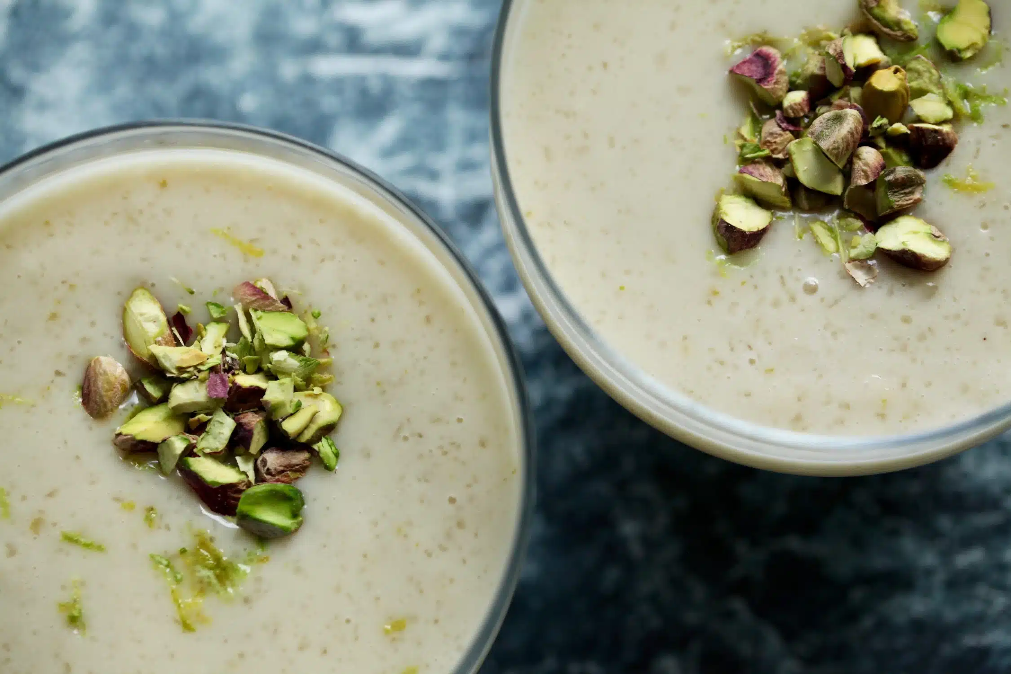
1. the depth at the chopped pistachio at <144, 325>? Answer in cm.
Maybe 25.6 cm.
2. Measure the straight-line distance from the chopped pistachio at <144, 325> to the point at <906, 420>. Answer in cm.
Estimated: 12.1 cm.
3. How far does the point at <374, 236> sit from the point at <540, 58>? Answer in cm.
Somewhere around 3.9 cm.
